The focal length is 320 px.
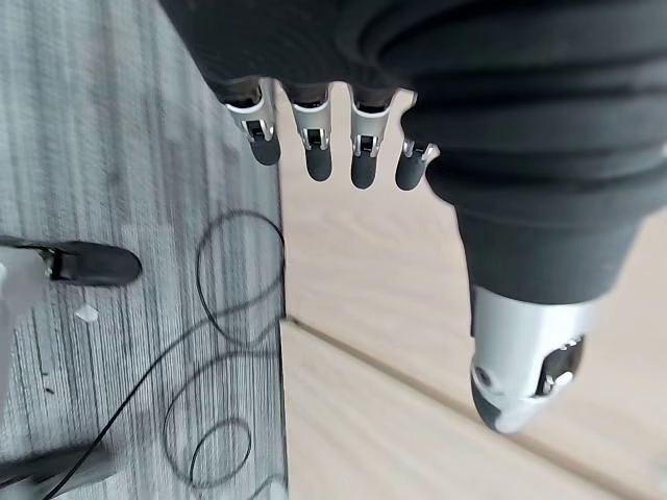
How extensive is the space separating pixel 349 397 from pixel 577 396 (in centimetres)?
34.8

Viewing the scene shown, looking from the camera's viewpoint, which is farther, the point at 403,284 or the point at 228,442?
the point at 228,442

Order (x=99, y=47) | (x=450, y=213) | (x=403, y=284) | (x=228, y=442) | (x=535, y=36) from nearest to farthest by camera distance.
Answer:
(x=535, y=36) → (x=450, y=213) → (x=403, y=284) → (x=99, y=47) → (x=228, y=442)

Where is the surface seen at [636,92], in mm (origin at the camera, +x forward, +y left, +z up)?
(45, -40, 24)

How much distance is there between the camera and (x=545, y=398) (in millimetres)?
78

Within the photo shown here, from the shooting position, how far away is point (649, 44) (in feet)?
0.137

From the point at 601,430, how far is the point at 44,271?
68.0 centimetres

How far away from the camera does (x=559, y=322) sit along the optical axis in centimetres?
6.6

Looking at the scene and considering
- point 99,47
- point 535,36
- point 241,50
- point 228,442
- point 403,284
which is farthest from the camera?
point 228,442

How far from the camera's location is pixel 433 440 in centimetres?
39.6

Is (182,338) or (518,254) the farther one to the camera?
(182,338)

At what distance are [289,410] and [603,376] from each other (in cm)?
65.8

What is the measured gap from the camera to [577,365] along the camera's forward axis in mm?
74

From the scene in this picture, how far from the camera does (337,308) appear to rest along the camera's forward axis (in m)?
0.575

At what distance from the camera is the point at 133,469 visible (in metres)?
0.594

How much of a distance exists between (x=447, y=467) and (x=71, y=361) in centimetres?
57.7

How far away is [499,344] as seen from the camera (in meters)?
0.075

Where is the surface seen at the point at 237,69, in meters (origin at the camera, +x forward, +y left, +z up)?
(0.079, 0.025, 0.047)

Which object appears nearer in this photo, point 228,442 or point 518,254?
point 518,254

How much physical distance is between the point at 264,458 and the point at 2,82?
808 mm

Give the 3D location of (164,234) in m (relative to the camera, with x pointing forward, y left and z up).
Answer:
(0.582, 0.312, 0.057)

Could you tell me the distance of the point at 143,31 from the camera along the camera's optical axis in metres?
0.527
